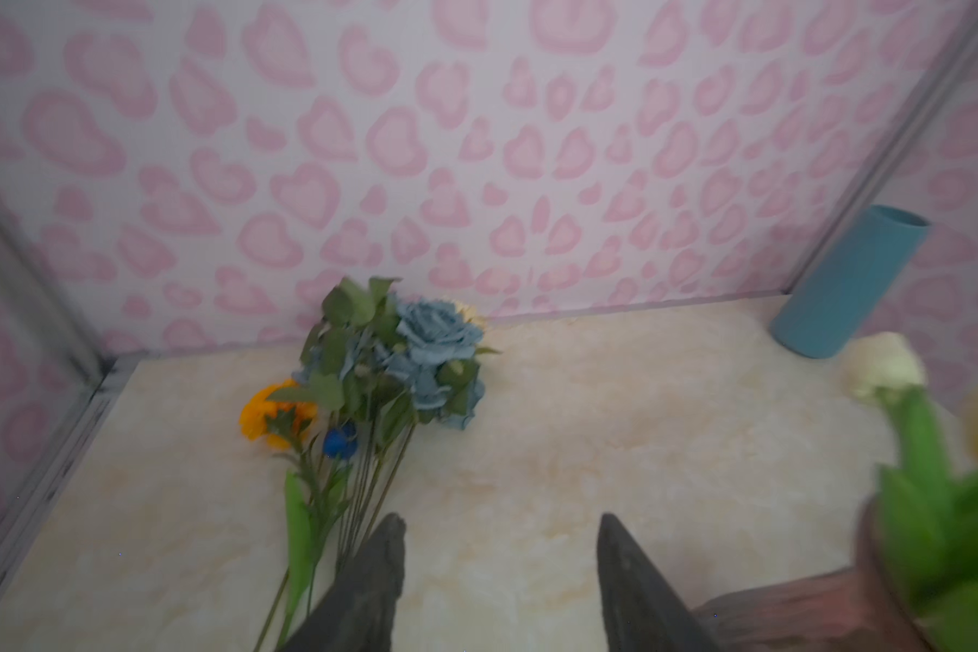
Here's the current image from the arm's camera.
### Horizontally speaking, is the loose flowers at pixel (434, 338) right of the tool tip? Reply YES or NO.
NO.

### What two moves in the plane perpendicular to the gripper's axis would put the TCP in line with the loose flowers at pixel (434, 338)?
Left: 2.4 in, down: 3.8 in.

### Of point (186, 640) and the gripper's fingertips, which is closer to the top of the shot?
The gripper's fingertips.

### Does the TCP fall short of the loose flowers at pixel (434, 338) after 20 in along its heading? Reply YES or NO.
NO.

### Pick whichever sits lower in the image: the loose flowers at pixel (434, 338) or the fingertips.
The fingertips.

